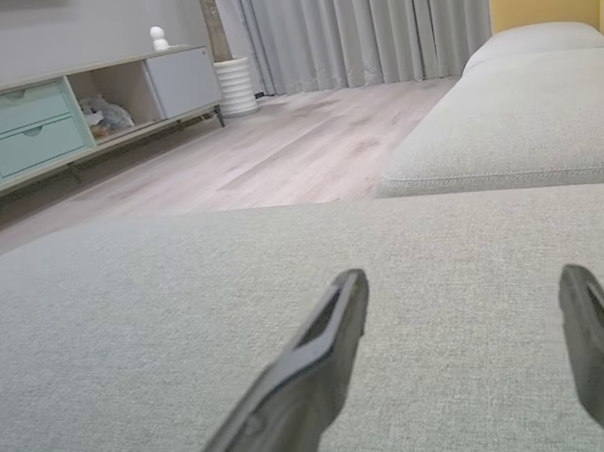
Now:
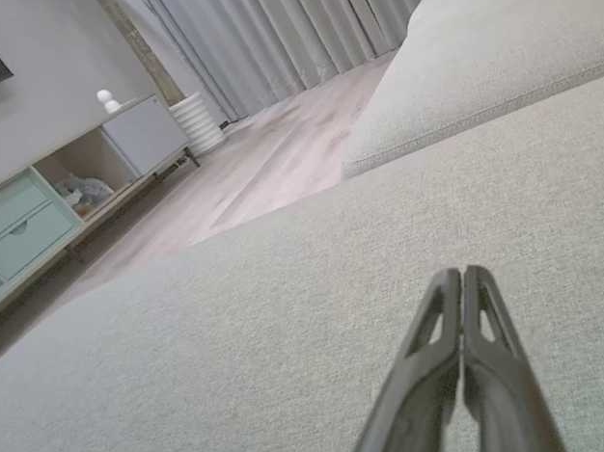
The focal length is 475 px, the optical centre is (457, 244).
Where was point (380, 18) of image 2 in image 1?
[439, 44]
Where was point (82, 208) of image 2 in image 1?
[98, 131]
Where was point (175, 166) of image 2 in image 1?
[200, 119]
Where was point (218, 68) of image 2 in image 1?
[272, 41]
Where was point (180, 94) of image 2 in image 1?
[229, 54]
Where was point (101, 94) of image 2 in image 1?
[155, 31]
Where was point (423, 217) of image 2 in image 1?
[466, 266]
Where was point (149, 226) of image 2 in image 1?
[157, 168]
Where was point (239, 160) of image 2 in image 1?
[264, 133]
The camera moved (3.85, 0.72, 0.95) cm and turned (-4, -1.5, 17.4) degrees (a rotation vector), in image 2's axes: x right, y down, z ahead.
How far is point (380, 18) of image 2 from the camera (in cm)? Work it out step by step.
Match in image 1: (439, 44)
Lens distortion: small
Corrected for the turn = (439, 44) rotated by (4, 1.5, -17.4) degrees = (385, 18)
Disparity in x = 385 − 380 = 5 px, too small to triangulate
Depth ≈ 344.1 cm
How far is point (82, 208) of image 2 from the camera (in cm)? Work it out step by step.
Match in image 1: (98, 131)
Lens distortion: too large to triangulate
Depth ≈ 229.8 cm
